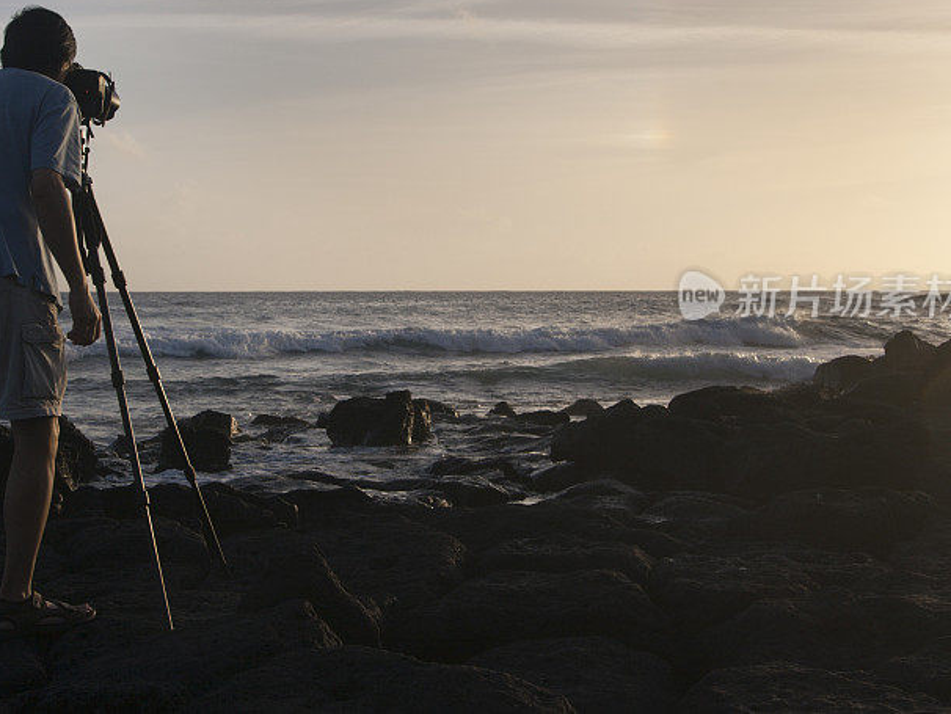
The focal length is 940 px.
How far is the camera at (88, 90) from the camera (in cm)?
348.8
